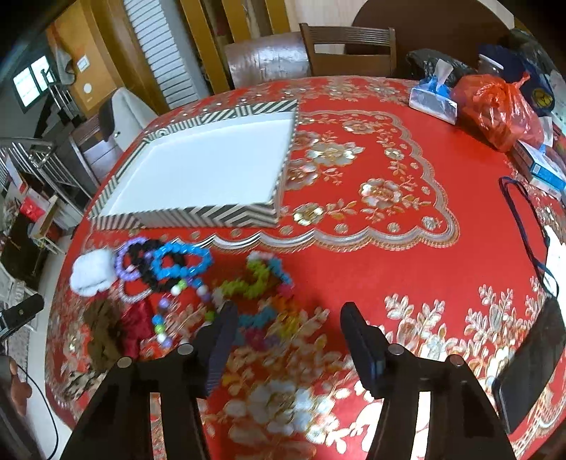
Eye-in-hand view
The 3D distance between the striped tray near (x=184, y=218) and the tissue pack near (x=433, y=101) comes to eighteen inches.
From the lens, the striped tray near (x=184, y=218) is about eight inches away.
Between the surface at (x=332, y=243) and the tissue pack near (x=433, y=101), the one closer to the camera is the surface at (x=332, y=243).
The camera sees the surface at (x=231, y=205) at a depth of seven inches.
